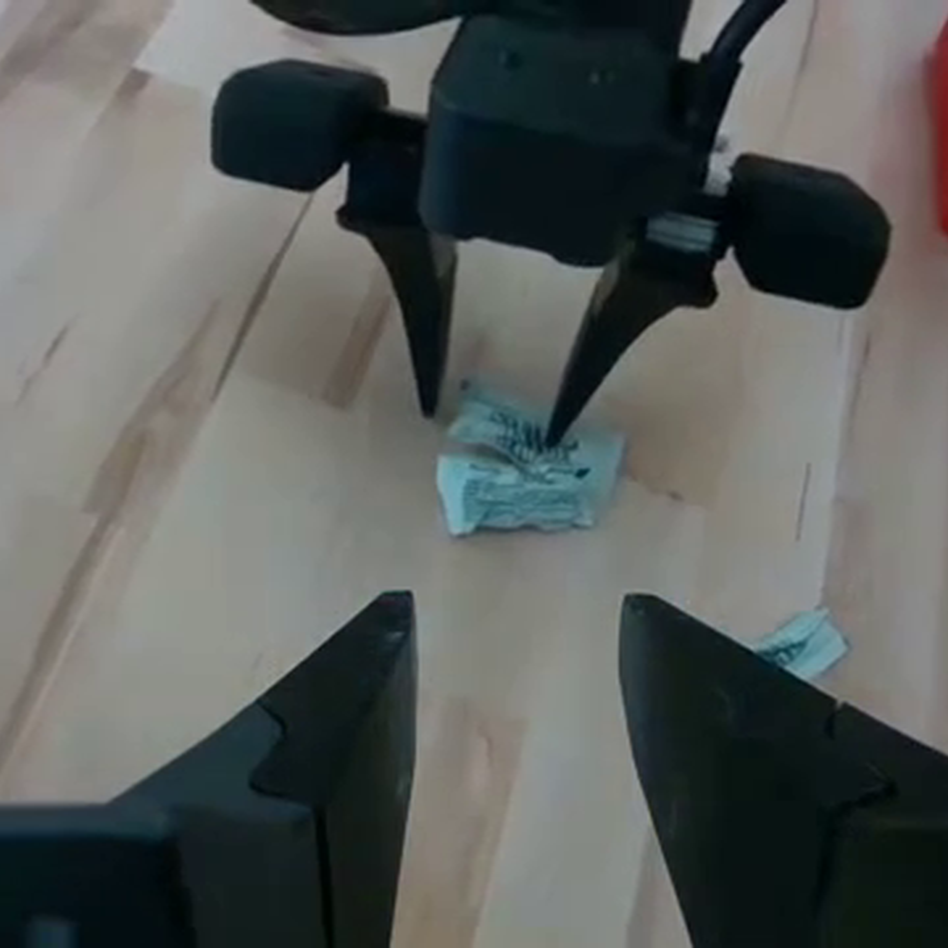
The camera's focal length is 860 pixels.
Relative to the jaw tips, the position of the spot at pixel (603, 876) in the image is lower.
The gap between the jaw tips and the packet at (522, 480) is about 176 millimetres.
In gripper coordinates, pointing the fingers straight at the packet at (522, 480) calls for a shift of 15 millimetres to the right and 41 millimetres down.
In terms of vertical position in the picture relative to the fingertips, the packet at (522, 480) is further up.
